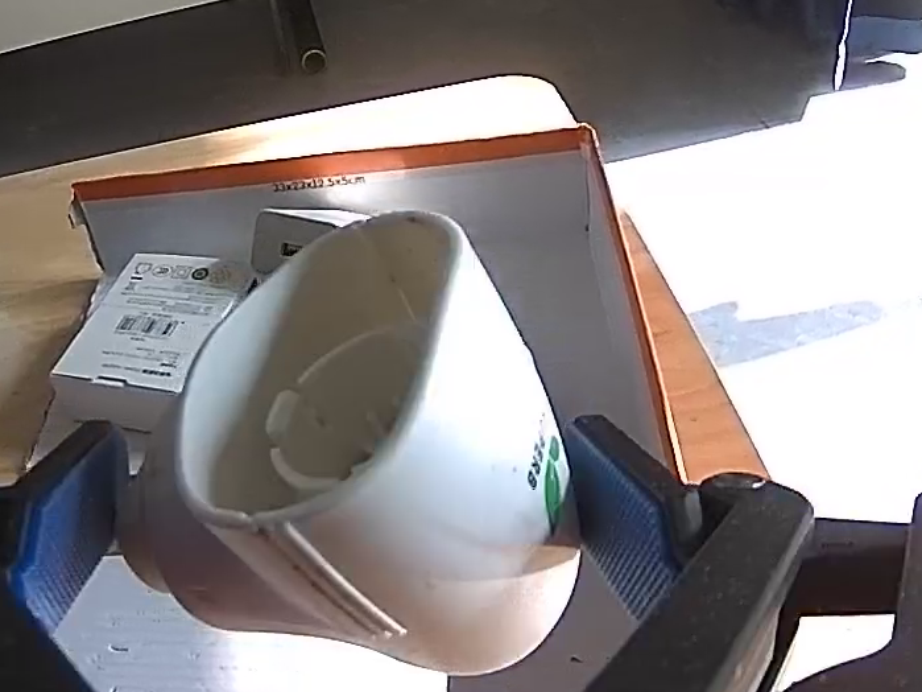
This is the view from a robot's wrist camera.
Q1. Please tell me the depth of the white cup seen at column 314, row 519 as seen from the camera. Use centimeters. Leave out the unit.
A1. 9.1

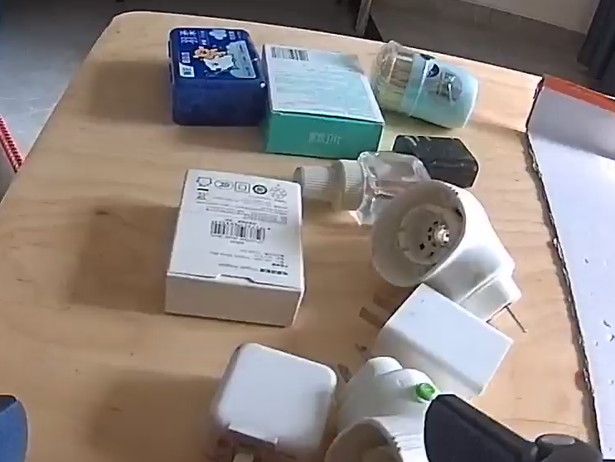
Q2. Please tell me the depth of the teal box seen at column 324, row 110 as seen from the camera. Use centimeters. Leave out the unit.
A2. 35.6

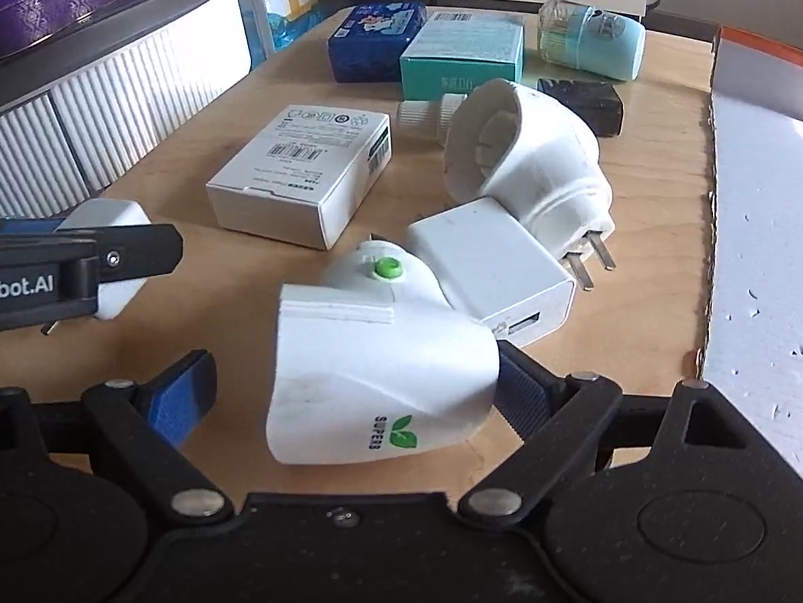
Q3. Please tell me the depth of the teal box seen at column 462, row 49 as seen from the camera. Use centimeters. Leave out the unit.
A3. 28.3

